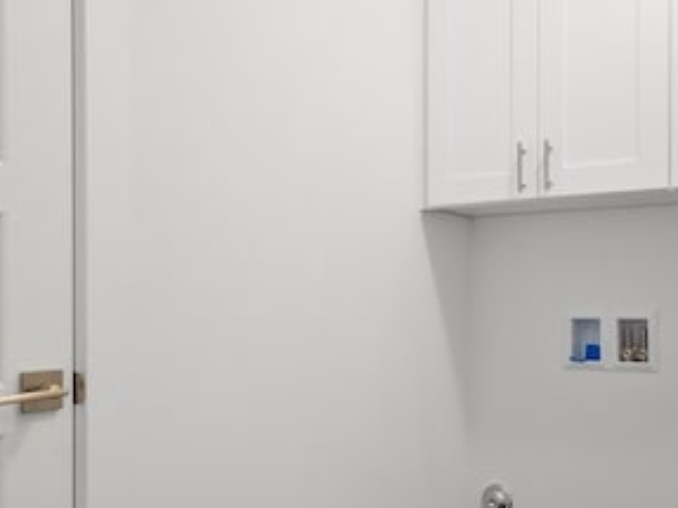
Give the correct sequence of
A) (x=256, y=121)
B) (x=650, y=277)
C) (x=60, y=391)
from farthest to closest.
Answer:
(x=650, y=277), (x=256, y=121), (x=60, y=391)

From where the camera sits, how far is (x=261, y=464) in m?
1.77

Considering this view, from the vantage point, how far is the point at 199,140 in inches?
65.9

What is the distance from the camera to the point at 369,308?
212 centimetres

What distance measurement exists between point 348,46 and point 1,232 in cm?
109

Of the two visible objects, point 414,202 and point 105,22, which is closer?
point 105,22

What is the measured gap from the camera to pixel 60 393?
4.44 feet

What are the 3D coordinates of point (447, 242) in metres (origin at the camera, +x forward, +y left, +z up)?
(2.46, -0.36, 0.04)

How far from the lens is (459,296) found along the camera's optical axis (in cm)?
251

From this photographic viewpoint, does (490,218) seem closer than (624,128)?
No

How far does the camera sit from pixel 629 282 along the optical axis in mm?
2217

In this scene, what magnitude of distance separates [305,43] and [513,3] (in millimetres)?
657

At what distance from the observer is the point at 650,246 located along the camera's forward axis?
2.18m

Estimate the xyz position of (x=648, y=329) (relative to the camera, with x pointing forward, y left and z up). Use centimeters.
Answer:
(217, -93, -23)

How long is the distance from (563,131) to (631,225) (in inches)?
15.6

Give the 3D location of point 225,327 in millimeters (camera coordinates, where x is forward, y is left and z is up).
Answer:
(1705, 237, -163)

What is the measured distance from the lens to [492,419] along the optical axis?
8.09ft

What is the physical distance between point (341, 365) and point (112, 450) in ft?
2.36

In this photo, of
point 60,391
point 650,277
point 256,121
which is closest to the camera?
point 60,391

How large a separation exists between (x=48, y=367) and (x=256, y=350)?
20.2 inches

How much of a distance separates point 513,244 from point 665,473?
0.86 meters

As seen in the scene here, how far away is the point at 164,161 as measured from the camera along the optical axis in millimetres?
1595

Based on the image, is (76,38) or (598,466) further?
(598,466)
